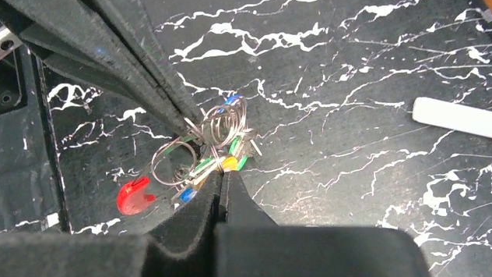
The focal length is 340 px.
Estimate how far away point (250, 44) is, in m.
0.336
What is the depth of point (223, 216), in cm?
9.2
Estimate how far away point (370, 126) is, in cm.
31.3
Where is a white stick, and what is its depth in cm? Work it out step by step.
Pixel: (483, 122)
Edges: (480, 136), (485, 110)
Size in pixels = √((485 - 480)² + (136 - 110)²) = 26 px
Real size ≈ 2.4 cm
Depth = focal length × real size / size in pixels = 340 × 2.4 / 26 = 31.4 cm
